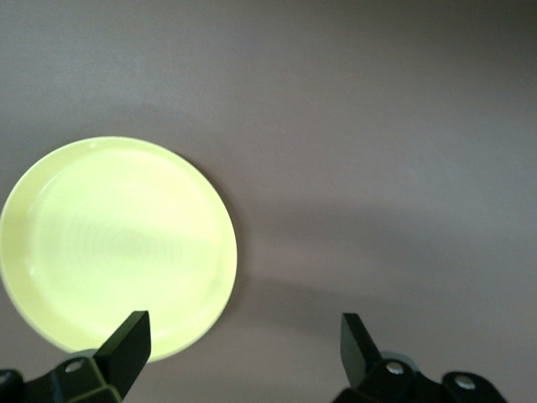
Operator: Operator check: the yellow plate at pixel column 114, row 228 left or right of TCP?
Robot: left
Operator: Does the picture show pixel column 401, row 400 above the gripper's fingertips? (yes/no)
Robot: No.
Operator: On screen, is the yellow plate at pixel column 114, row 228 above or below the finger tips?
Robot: Above.
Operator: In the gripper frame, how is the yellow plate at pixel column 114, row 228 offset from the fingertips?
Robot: Left 11.6 centimetres, up 2.7 centimetres and forward 10.5 centimetres.
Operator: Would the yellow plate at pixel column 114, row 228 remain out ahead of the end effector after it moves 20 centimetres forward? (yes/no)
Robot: No.
